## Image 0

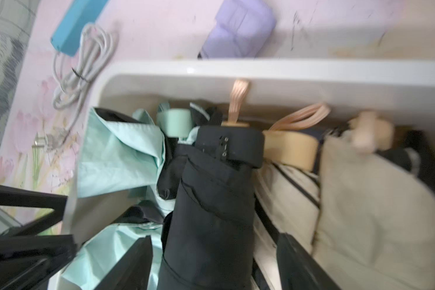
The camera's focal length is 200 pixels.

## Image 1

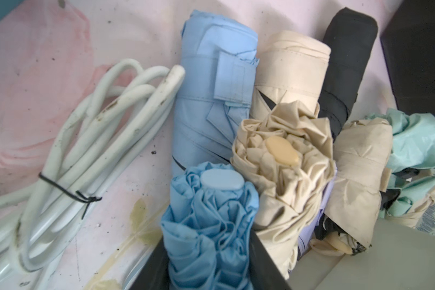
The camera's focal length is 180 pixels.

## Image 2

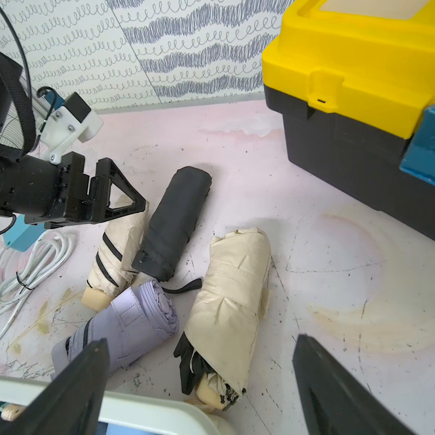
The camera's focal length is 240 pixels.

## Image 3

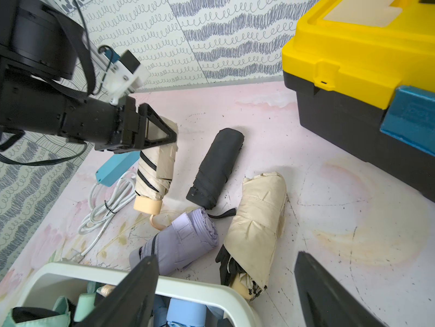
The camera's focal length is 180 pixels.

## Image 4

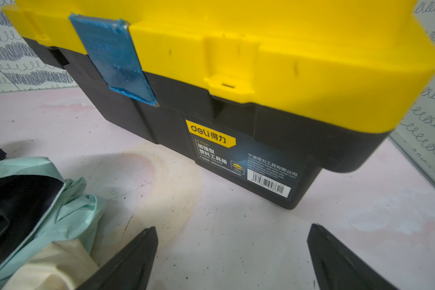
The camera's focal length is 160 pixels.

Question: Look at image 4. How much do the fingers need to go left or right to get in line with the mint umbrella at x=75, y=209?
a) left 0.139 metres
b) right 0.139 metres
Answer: a

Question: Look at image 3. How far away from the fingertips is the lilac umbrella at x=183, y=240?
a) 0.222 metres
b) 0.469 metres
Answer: a

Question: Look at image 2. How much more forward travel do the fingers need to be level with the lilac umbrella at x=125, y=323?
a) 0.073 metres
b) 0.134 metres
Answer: b

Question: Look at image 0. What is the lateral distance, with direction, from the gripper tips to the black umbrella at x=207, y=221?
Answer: Left 0.003 metres

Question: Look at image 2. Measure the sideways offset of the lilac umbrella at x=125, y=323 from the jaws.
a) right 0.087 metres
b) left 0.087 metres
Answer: b

